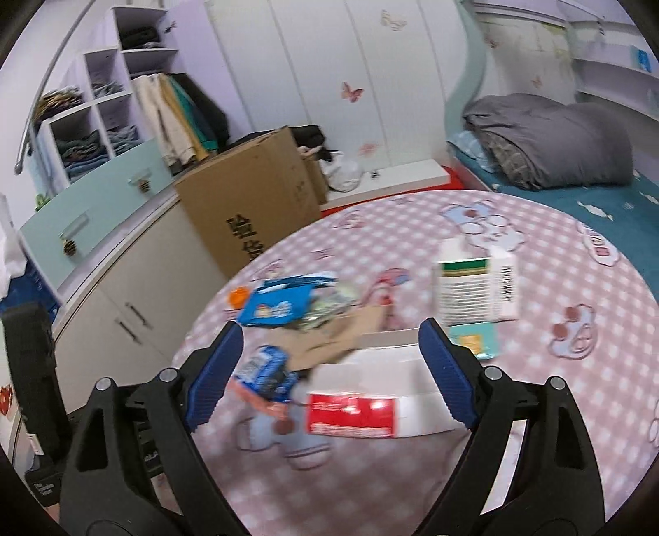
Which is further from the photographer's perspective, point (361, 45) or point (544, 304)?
point (361, 45)

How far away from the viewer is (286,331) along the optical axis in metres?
0.242

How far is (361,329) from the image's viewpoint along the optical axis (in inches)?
7.00

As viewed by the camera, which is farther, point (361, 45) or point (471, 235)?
point (361, 45)

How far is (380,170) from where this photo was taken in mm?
1419

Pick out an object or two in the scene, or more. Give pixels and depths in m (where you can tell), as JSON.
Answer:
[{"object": "white-and-green carton", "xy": [474, 289], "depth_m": 0.177}, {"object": "red-and-white box", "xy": [363, 406], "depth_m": 0.152}, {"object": "grey quilt", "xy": [552, 140]}, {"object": "teal card", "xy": [474, 342]}]

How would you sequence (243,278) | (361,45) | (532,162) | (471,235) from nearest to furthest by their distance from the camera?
1. (471,235)
2. (243,278)
3. (532,162)
4. (361,45)

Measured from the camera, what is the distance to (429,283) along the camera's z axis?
23.9 centimetres

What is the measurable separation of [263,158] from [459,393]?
82.9 centimetres

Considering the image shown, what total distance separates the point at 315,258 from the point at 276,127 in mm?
1299

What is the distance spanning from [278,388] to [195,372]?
0.428ft

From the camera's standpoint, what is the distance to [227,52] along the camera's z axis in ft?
3.444

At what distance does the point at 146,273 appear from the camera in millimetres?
709

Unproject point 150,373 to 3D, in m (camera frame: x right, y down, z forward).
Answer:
(-0.604, 0.397, 0.616)

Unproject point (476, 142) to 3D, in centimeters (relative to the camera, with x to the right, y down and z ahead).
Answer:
(74.0, -56.8, 105.2)

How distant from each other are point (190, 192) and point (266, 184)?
32.8 centimetres

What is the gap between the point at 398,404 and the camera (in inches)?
5.83

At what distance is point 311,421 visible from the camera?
0.153 metres
